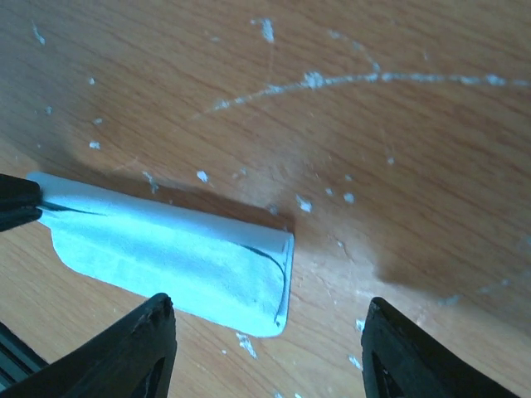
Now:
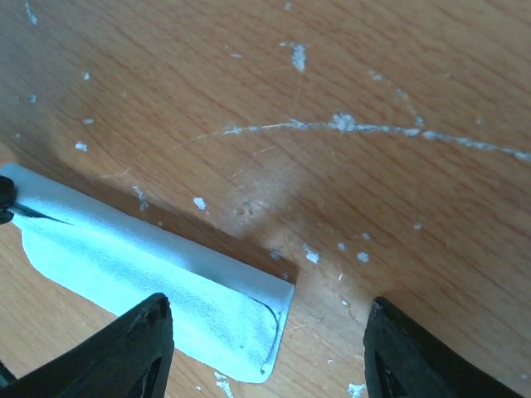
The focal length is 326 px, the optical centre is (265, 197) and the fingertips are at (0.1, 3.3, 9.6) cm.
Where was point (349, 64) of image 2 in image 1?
[310, 28]
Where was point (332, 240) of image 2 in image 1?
[320, 187]
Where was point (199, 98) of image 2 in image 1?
[189, 82]
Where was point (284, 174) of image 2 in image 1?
[271, 136]
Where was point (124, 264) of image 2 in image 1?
[143, 244]
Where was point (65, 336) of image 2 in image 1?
[99, 325]
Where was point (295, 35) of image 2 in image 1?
[262, 12]
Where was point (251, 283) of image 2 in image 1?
[256, 240]
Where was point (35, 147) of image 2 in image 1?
[54, 153]
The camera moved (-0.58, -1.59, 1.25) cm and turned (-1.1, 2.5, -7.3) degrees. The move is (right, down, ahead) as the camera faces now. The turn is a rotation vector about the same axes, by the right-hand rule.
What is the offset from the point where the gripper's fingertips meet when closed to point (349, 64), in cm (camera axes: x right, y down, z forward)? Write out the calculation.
In image 1: (310, 28)
Lens distortion: small
With the camera's turn undone = (310, 28) rotated by (1.1, -2.5, 7.3) degrees = (318, 27)
Parallax in y = 27 - 64 = -37 px
Pixels from centre = 27 - 197 = -170 px
Depth = (focal length × move down - pixels from centre × move ahead) / parallax = (326 × (-1.59) - (-170) × 1.25) / (-37) = (-518.34 - (-212.5)) / (-37) = -305.84 / (-37) = 8.3 cm
Right of the camera = (x - centre x) × depth / focal length = (349 - 265) × 8.3 / 326 = 2.1 cm
Down from the camera = (y - centre y) × depth / focal length = (64 - 197) × 8.3 / 326 = -3.4 cm
From the fingertips = (right, down, depth) - fingertips = (2.1, -3.4, 8.3) - (0.1, 3.3, 9.6) = (2.0, -6.7, -1.3) cm
Between the fingers? no
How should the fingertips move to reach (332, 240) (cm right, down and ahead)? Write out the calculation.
In image 1: (320, 187)
Lens distortion: small
With the camera's turn undone = (320, 187) rotated by (1.1, -2.5, 7.3) degrees = (307, 187)
Parallax in y = 187 - 240 = -53 px
Pixels from centre = 187 - 197 = -10 px
Depth = (focal length × move down - pixels from centre × move ahead) / parallax = (326 × (-1.59) - (-10) × 1.25) / (-53) = (-518.34 - (-12.5)) / (-53) = -505.84 / (-53) = 9.5 cm
Right of the camera = (x - centre x) × depth / focal length = (332 - 265) × 9.5 / 326 = 2.0 cm
Down from the camera = (y - centre y) × depth / focal length = (240 - 197) × 9.5 / 326 = 1.3 cm
From the fingertips = (right, down, depth) - fingertips = (2.0, 1.3, 9.5) - (0.1, 3.3, 9.6) = (1.9, -2.0, -0.1) cm
Between the fingers? maybe
